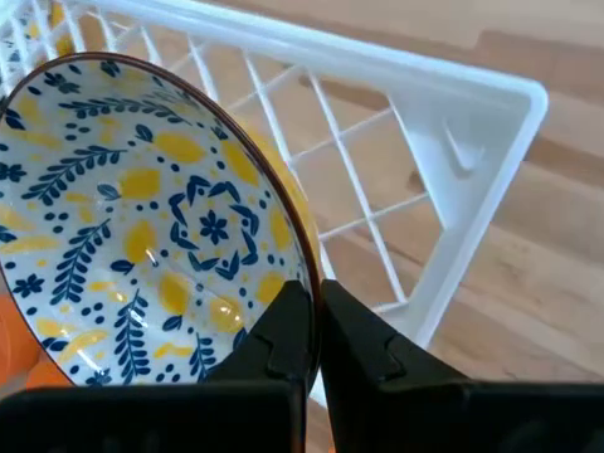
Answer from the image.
(1) For point (554,137) and point (63,326), which is farther from the camera?
Solution: Point (554,137).
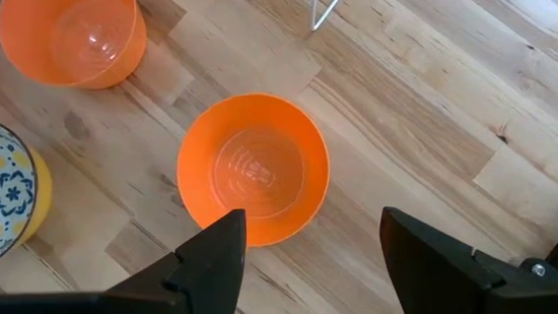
(2) For point (213,251) and point (429,8), which is farther from the camera?
Solution: Point (429,8).
